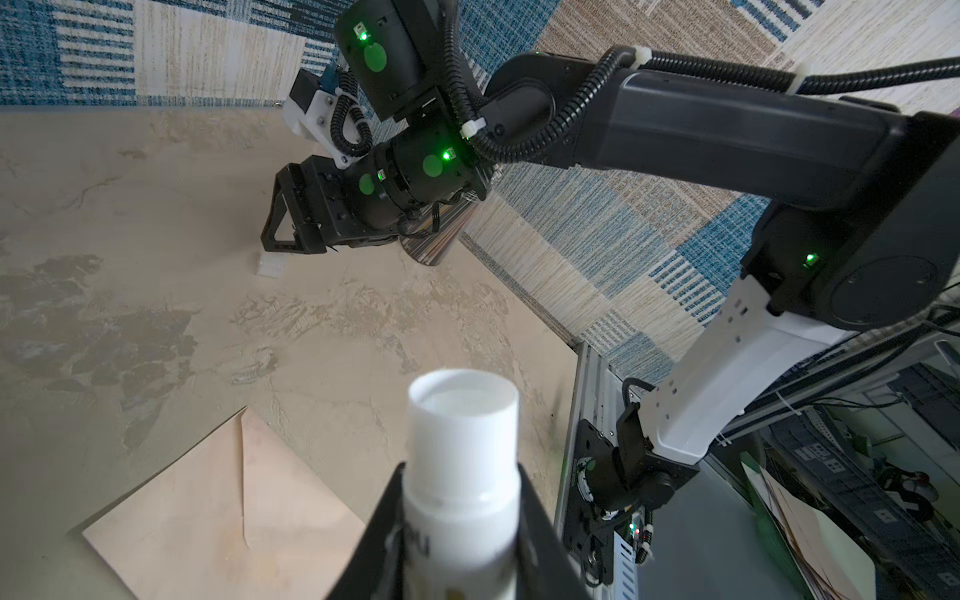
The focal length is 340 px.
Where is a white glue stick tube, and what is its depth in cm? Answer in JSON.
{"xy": [461, 476], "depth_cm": 6.2}
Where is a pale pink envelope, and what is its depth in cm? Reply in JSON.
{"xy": [235, 526], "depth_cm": 24.6}
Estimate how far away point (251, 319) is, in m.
0.345
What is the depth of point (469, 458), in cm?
6.2
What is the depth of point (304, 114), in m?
0.290
